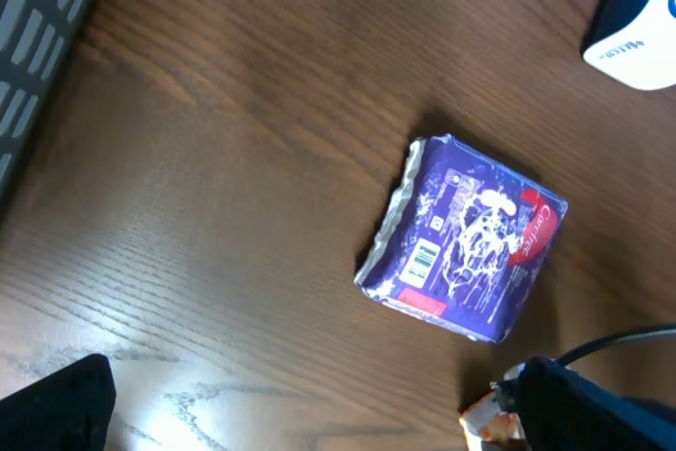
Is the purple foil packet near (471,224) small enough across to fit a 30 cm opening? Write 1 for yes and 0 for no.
1
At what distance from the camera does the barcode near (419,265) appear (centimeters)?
About 29.6 cm.
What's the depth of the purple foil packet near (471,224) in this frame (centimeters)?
Roughly 30.0 cm.
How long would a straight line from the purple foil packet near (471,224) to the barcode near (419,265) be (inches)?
1.9 in
